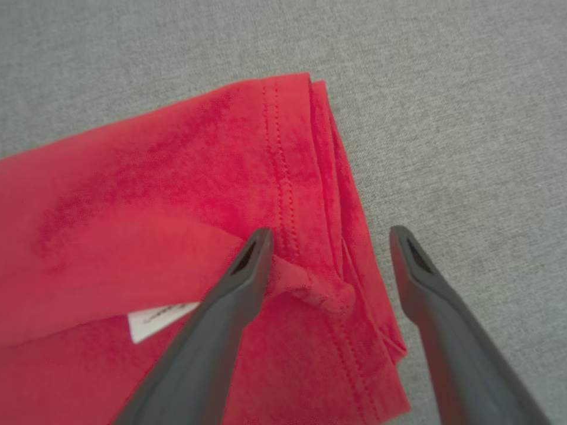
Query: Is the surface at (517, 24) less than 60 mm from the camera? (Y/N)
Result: N.
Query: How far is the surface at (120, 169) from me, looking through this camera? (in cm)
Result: 12.3
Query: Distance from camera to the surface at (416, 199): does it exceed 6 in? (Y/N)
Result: N.
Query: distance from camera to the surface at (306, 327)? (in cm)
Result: 11.3
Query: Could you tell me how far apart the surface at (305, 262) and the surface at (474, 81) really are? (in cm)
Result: 11.5
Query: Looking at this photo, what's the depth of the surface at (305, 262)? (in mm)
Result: 109
